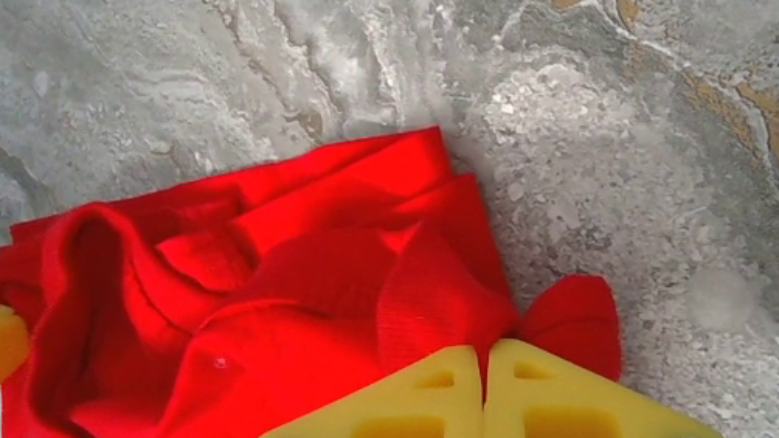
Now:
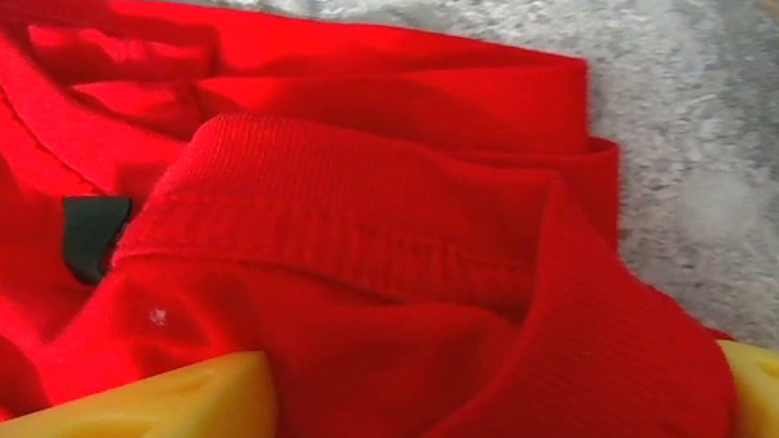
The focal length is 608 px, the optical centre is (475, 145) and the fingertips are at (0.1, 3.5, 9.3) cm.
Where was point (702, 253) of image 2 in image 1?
[713, 338]
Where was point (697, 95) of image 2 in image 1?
[692, 208]
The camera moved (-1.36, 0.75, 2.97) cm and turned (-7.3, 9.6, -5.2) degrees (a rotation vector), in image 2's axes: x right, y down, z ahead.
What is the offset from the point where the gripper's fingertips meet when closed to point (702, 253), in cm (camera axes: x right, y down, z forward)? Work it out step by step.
Match in image 1: (713, 338)
Lens distortion: small
Without the rotation = (713, 338) rotated by (7.3, -9.6, 5.2) degrees = (583, 263)
Parallax in x = 583 - 702 = -119 px
Pixels from centre = 583 - 475 = 108 px
Depth = (focal length * move right - pixels from centre * move ahead) / parallax = (608 * (-1.36) - 108 * 2.97) / (-119) = (-826.88 - 320.76) / (-119) = -1147.64 / (-119) = 9.6 cm
Right of the camera = (x - centre x) * depth / focal length = (702 - 475) * 9.6 / 608 = 3.6 cm
Down from the camera = (y - centre y) * depth / focal length = (253 - 145) * 9.6 / 608 = 1.7 cm
Offset = (right, down, depth) - fingertips = (3.6, 1.7, 9.6) - (0.1, 3.5, 9.3) = (3.5, -1.8, 0.3) cm
Between the fingers? maybe
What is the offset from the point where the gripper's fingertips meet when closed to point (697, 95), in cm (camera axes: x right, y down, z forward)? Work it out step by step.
Match in image 1: (692, 208)
Lens distortion: small
Without the rotation = (692, 208) rotated by (7.3, -9.6, 5.2) degrees = (579, 143)
Parallax in x = 579 - 697 = -118 px
Pixels from centre = 579 - 475 = 104 px
Depth = (focal length * move right - pixels from centre * move ahead) / parallax = (608 * (-1.36) - 104 * 2.97) / (-118) = (-826.88 - 308.88) / (-118) = -1135.76 / (-118) = 9.6 cm
Right of the camera = (x - centre x) * depth / focal length = (697 - 475) * 9.6 / 608 = 3.5 cm
Down from the camera = (y - centre y) * depth / focal length = (95 - 145) * 9.6 / 608 = -0.8 cm
Offset = (right, down, depth) - fingertips = (3.5, -0.8, 9.6) - (0.1, 3.5, 9.3) = (3.4, -4.3, 0.3) cm
Between the fingers? no
